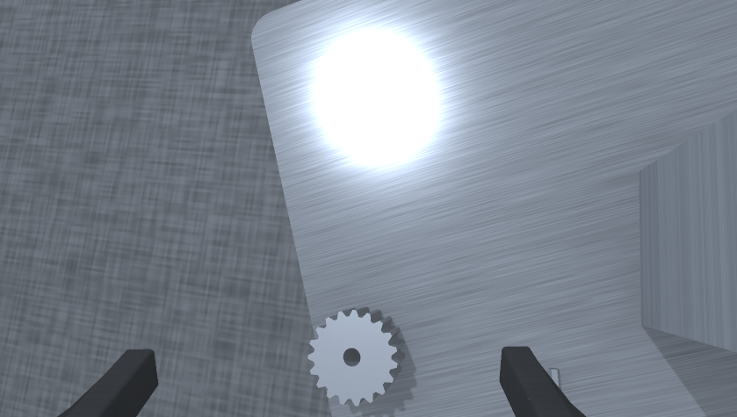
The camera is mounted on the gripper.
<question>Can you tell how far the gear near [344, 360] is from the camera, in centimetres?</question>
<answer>Approx. 17.2 cm.</answer>
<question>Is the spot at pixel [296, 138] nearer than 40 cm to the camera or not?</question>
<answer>Yep.</answer>
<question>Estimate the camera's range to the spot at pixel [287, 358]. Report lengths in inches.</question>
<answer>Approx. 7.8 in.</answer>
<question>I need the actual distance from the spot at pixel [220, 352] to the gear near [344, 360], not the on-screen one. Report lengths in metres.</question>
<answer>Approx. 0.067 m.</answer>
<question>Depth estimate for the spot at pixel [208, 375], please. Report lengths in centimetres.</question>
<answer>Approx. 20.5 cm.</answer>
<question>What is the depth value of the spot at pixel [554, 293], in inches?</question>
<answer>Approx. 7.0 in.</answer>
